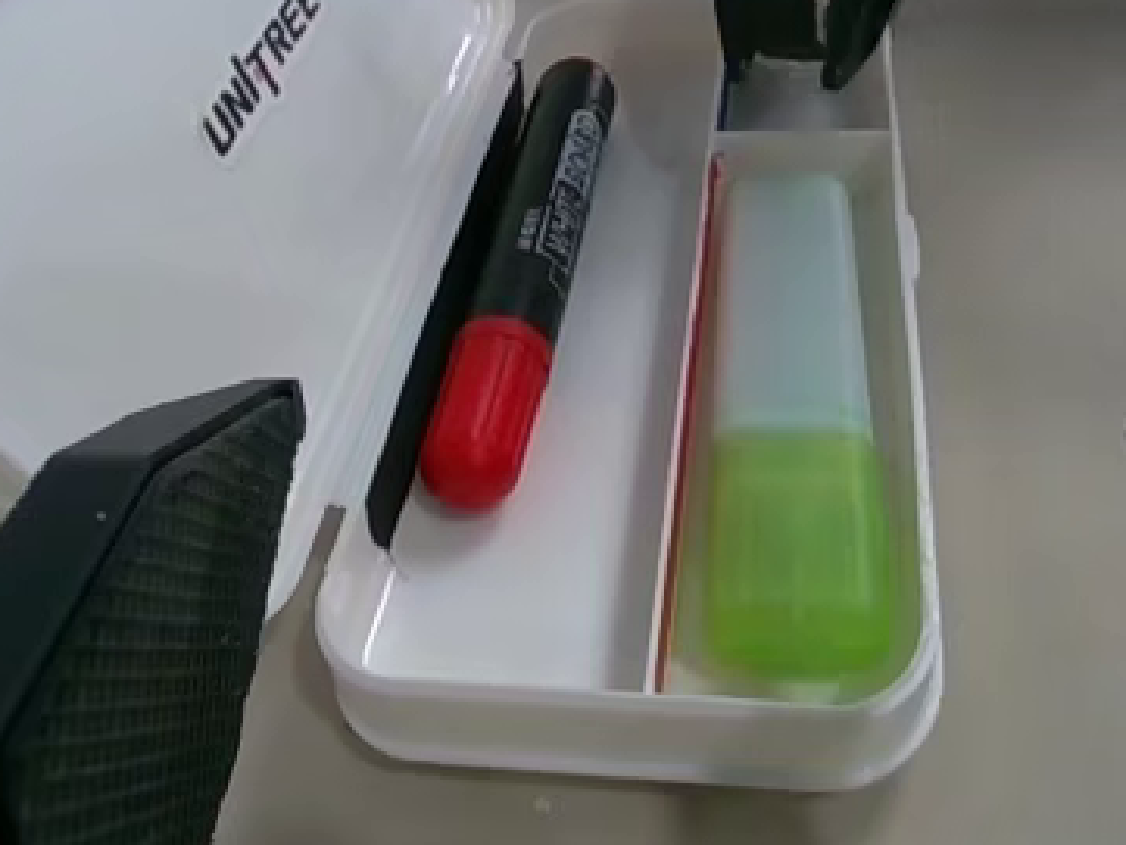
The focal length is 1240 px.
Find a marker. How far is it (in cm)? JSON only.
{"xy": [503, 347], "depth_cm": 21.5}
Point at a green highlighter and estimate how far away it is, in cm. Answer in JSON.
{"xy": [803, 609], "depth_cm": 17.6}
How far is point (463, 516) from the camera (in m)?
0.210
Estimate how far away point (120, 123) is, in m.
0.176
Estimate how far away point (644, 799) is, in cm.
17.3
